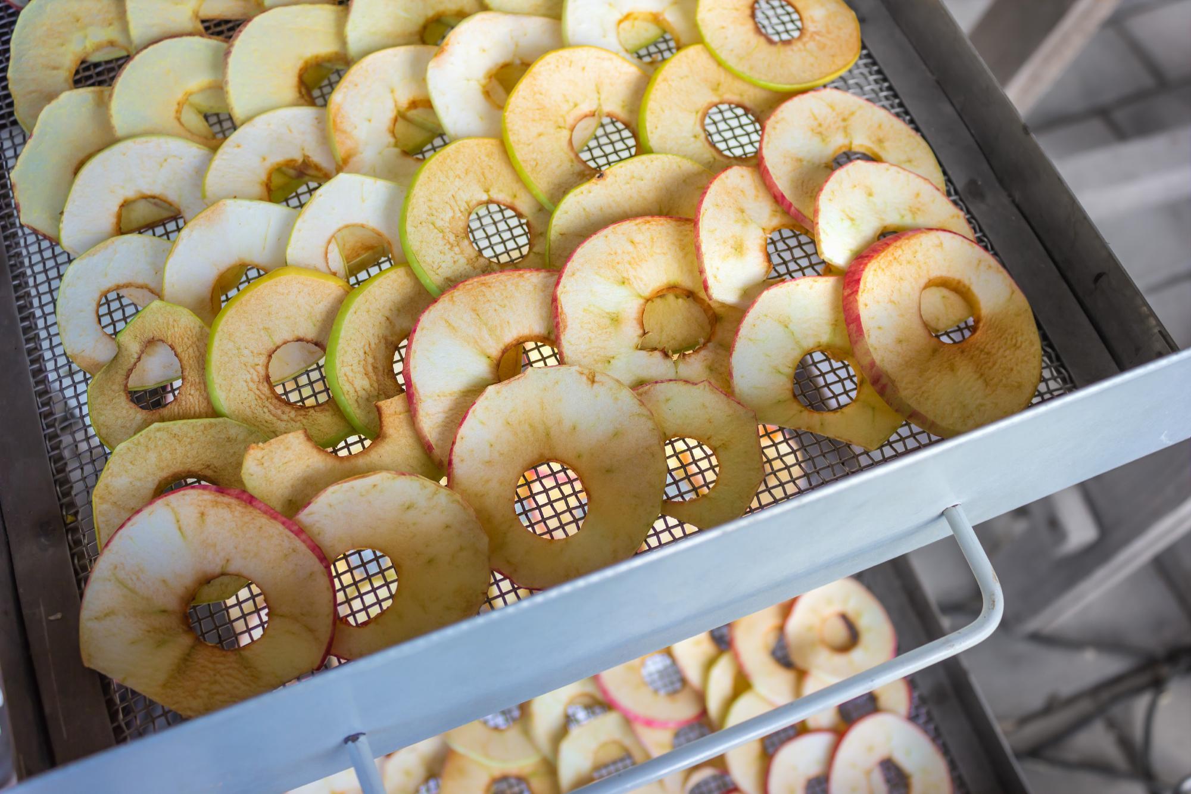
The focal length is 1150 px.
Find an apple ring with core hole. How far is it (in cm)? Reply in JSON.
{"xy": [169, 585], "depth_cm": 32.7}
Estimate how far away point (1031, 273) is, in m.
0.400
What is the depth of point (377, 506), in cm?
33.6
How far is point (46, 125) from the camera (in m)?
0.413
